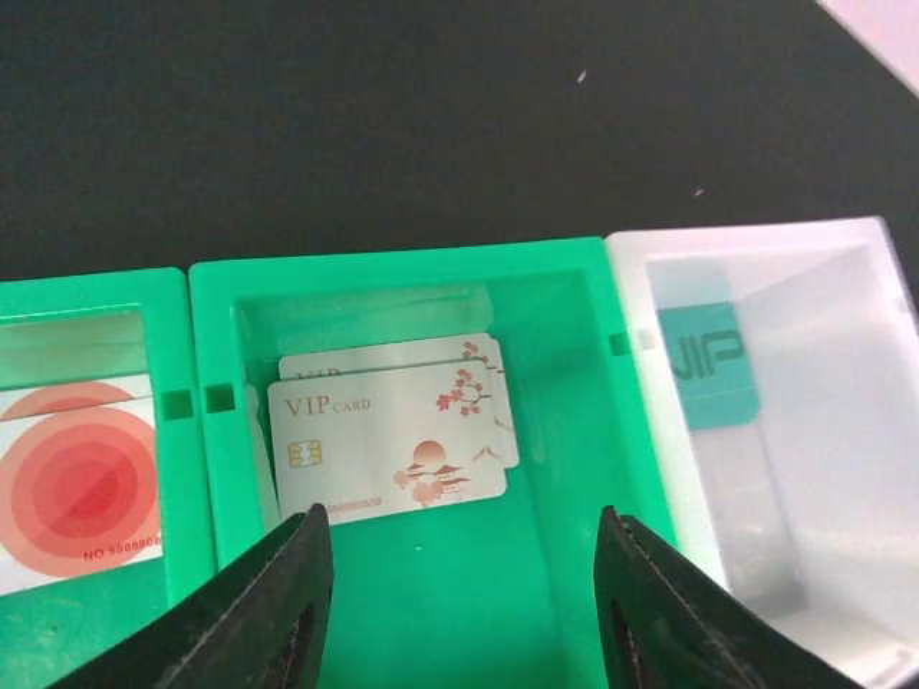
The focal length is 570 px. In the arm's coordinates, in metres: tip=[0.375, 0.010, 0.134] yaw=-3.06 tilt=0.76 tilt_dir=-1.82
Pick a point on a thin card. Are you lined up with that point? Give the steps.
Thin card: at (375, 444)
Where the gripper would land, going straight down: (371, 521)
Error right in the image ≈ 0.000 m
Error up in the image ≈ 0.028 m
Image right, in the arm's axes = (cos(yaw), sin(yaw)) = (cos(-3.06), sin(-3.06)) = (-0.997, -0.082)
Image up, in the arm's axes = (-sin(yaw), cos(yaw)) = (0.082, -0.997)
Move = error right × image right + error up × image up = 0.000 × (-0.997, -0.082) + 0.028 × (0.082, -0.997) = (0.002, -0.028) m
Target = tip + move = (0.375, 0.010) + (0.002, -0.028) = (0.377, -0.018) m
Length of the move = √(0.002² + (-0.028)²) = 0.028 m
Lined up (within 0.02 m)? 0.028 ≥ 0.02, so no
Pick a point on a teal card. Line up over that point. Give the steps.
Teal card: at (704, 340)
Where the gripper would land, going straight down: (371, 521)
Error right in the image ≈ 0.153 m
Error up in the image ≈ 0.081 m
Image right, in the arm's axes = (cos(yaw), sin(yaw)) = (cos(-3.06), sin(-3.06)) = (-0.997, -0.082)
Image up, in the arm's axes = (-sin(yaw), cos(yaw)) = (0.082, -0.997)
Move = error right × image right + error up × image up = 0.153 × (-0.997, -0.082) + 0.081 × (0.082, -0.997) = (-0.146, -0.093) m
Target = tip + move = (0.375, 0.010) + (-0.146, -0.093) = (0.229, -0.083) m
Length of the move = √((-0.146)² + (-0.093)²) = 0.173 m
Lined up before the move (within 0.02 m)? 0.173 ≥ 0.02, so no
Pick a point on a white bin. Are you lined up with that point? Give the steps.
White bin: at (783, 395)
Where the gripper would land, going straight down: (371, 521)
Error right in the image ≈ 0.182 m
Error up in the image ≈ 0.053 m
Image right, in the arm's axes = (cos(yaw), sin(yaw)) = (cos(-3.06), sin(-3.06)) = (-0.997, -0.082)
Image up, in the arm's axes = (-sin(yaw), cos(yaw)) = (0.082, -0.997)
Move = error right × image right + error up × image up = 0.182 × (-0.997, -0.082) + 0.053 × (0.082, -0.997) = (-0.177, -0.068) m
Target = tip + move = (0.375, 0.010) + (-0.177, -0.068) = (0.198, -0.058) m
Length of the move = √((-0.177)² + (-0.068)²) = 0.190 m
Lined up (within 0.02 m)? 0.190 ≥ 0.02, so no
